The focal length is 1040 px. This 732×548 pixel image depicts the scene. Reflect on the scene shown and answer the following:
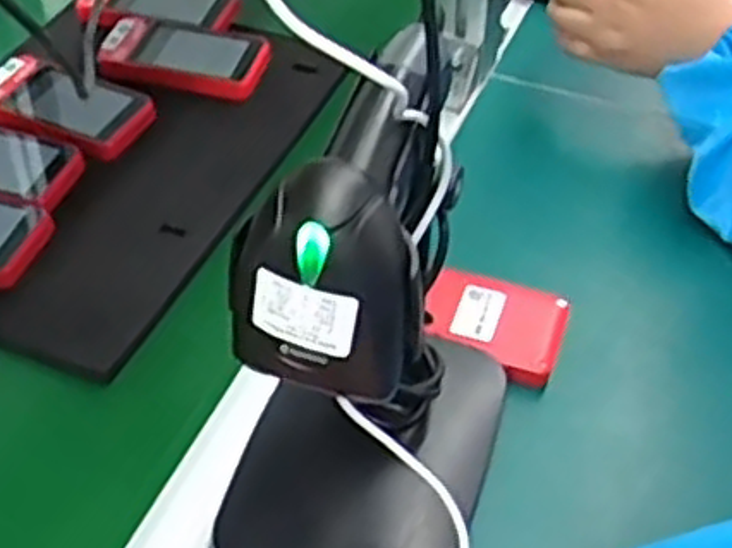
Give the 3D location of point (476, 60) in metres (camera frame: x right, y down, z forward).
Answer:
(0.084, -0.161, 0.781)

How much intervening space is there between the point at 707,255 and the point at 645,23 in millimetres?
164

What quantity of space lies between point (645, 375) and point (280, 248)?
0.317 meters

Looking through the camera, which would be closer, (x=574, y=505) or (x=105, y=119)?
(x=574, y=505)

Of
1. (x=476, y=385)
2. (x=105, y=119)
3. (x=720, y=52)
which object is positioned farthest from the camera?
(x=105, y=119)

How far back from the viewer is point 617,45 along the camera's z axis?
0.711 m

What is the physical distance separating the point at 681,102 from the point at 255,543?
1.269ft

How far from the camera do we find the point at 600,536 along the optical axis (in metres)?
0.545

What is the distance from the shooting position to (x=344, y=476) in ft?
1.773

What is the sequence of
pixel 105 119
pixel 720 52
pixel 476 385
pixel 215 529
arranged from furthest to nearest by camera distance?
1. pixel 105 119
2. pixel 720 52
3. pixel 476 385
4. pixel 215 529

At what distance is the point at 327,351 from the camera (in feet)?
1.233

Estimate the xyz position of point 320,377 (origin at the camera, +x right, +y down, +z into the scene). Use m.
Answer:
(-0.017, 0.038, 0.384)

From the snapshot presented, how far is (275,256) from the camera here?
366mm

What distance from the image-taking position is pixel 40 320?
0.637 meters

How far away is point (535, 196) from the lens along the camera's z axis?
756mm

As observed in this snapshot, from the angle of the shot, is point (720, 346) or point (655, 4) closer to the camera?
point (720, 346)

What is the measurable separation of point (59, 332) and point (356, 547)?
0.230 m

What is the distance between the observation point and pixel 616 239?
2.350 ft

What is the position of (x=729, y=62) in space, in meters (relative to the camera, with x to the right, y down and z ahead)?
(0.228, -0.133, 0.645)

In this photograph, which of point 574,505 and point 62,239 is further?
point 62,239

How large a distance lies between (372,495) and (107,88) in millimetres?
385

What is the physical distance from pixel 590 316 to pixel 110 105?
0.369 m

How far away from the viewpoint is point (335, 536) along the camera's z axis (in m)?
0.536
